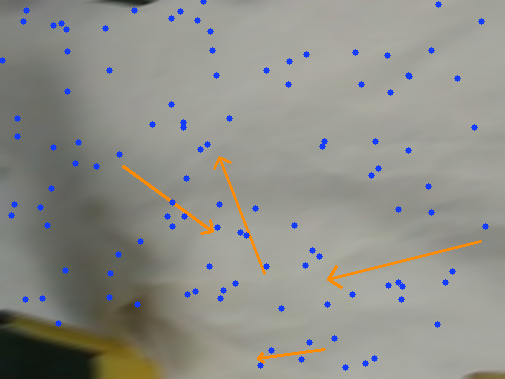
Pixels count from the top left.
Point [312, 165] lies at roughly 0.255 meters from the camera.
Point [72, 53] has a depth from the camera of 0.347 meters.
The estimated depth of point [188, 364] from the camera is 0.334 meters.
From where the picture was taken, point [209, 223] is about 0.304 meters away.
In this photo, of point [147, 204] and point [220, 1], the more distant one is point [147, 204].
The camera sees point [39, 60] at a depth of 0.369 meters.
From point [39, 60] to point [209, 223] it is 0.131 meters.
